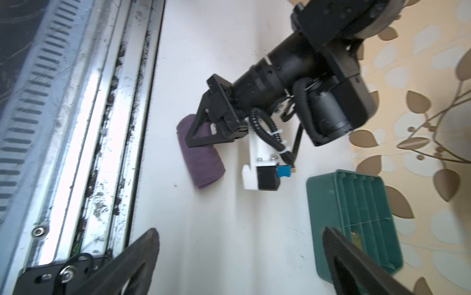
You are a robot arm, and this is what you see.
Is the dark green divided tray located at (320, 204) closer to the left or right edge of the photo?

Right.

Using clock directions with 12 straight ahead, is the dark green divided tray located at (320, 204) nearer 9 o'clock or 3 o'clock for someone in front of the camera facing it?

9 o'clock.

